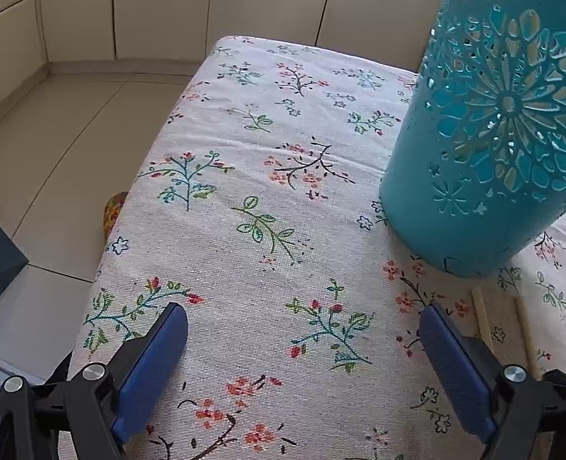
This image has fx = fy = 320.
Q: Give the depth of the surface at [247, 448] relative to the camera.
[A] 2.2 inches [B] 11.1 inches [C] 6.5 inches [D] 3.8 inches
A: D
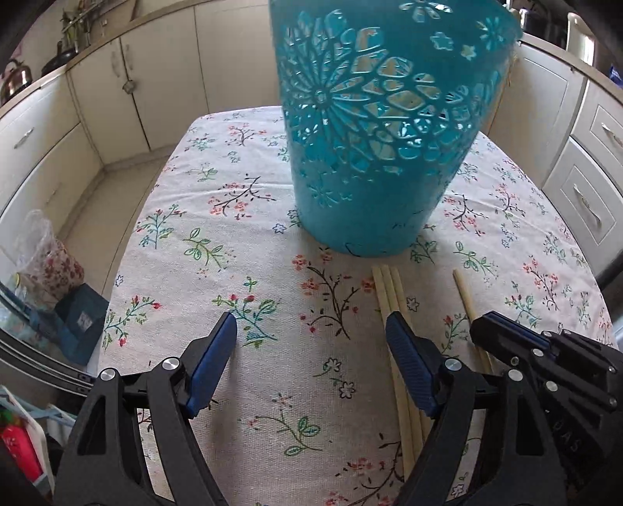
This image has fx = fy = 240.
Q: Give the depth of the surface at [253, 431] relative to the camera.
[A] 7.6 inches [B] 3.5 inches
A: B
